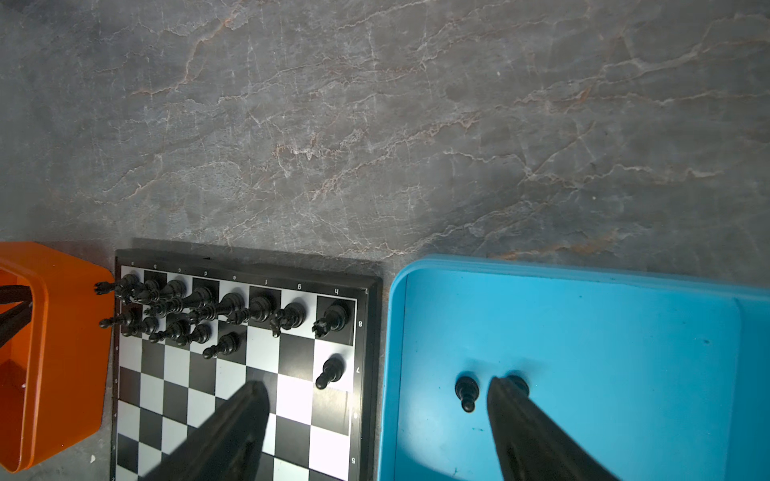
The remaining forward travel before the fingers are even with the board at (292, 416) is sixty-nine millimetres.
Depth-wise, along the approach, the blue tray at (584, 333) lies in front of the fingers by sixty millimetres.
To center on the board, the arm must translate left.
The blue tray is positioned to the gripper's right.
